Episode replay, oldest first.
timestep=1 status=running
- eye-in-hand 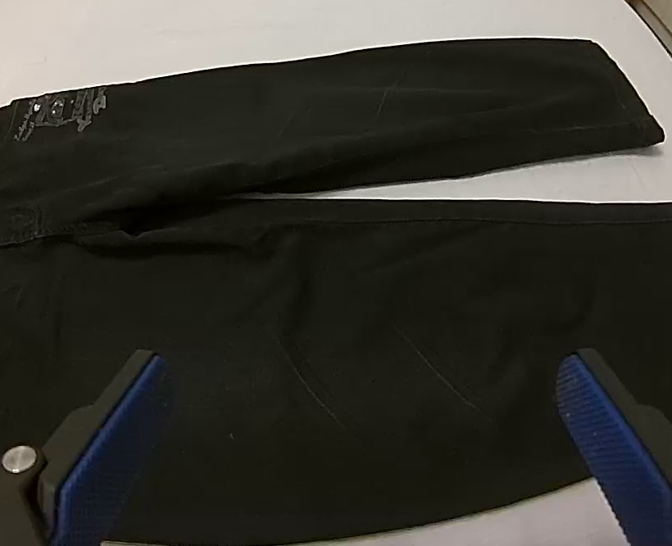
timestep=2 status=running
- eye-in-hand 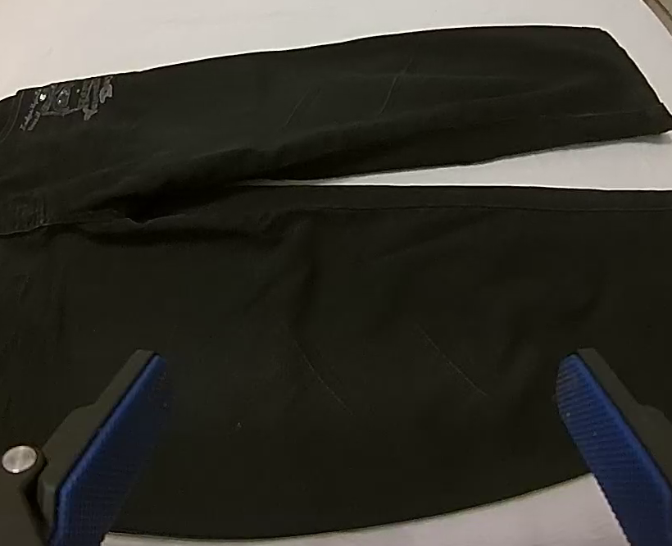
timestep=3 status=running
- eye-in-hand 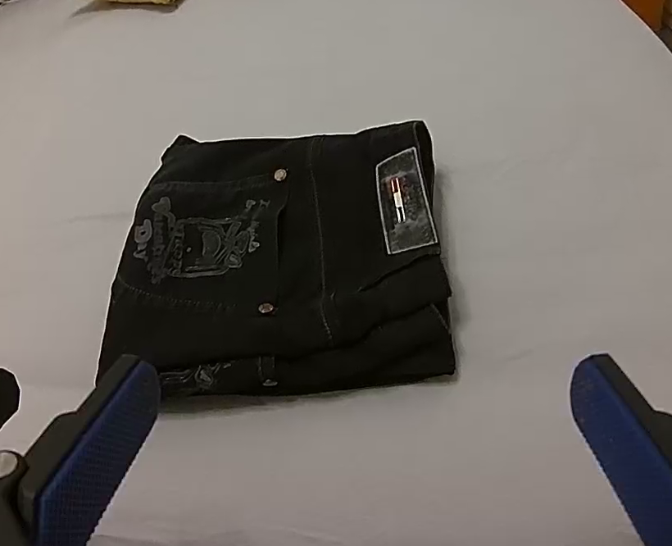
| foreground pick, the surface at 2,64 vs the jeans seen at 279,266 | the jeans seen at 279,266 |
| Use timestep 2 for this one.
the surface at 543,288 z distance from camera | 30.5cm |
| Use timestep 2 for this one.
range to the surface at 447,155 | 37.2cm |
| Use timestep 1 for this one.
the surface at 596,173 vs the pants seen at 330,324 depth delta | 6.9cm |
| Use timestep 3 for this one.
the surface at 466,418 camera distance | 35.5cm |
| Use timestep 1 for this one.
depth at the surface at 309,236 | 35.0cm |
